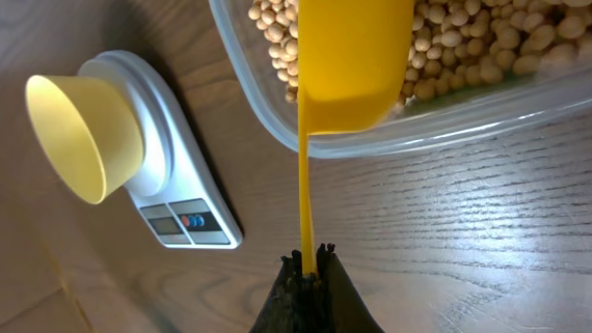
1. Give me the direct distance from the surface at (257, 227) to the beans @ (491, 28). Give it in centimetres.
Approx. 25.6 cm
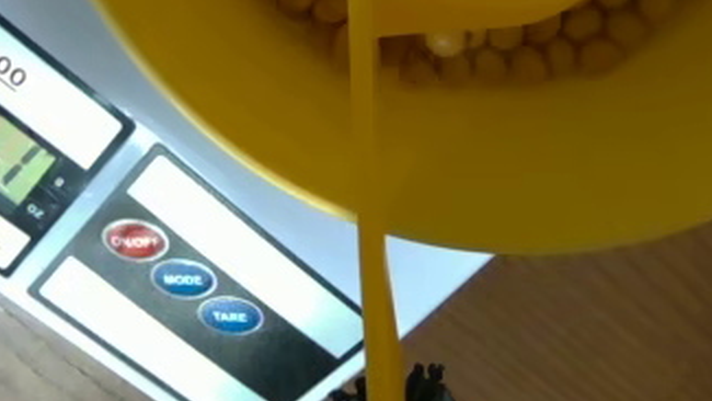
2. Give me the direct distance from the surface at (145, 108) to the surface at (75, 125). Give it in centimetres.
Approx. 1.6 cm
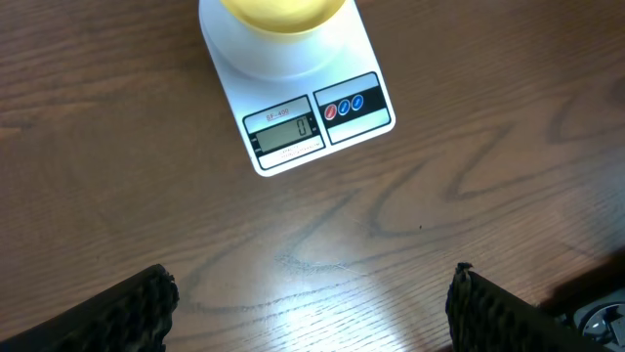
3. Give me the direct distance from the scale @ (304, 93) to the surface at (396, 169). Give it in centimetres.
Approx. 12.6 cm
